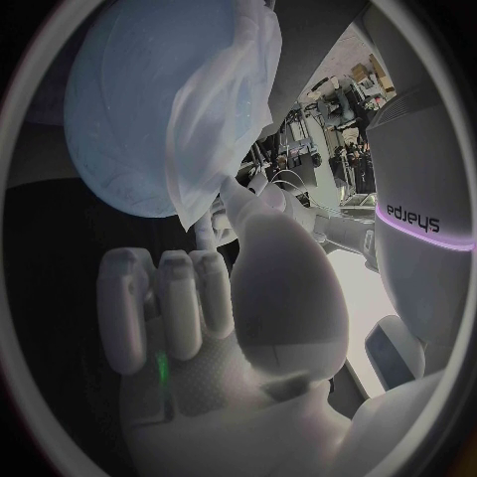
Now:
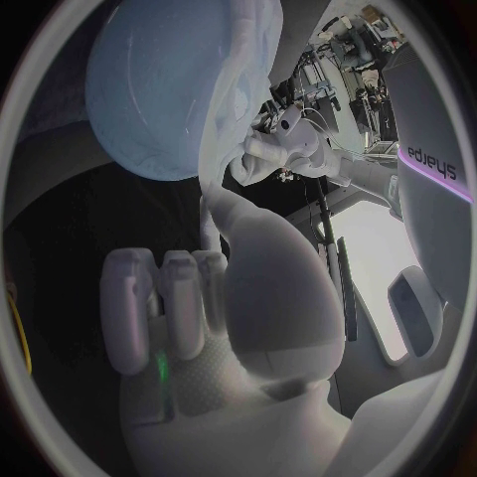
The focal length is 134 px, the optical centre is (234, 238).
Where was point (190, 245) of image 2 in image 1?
hidden
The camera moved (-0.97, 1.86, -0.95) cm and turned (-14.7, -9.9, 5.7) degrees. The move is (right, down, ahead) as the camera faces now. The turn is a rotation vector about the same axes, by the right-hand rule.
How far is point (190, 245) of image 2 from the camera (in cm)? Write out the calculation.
In image 1: hidden, so can't triangulate
Estimated depth ≈ 91.4 cm
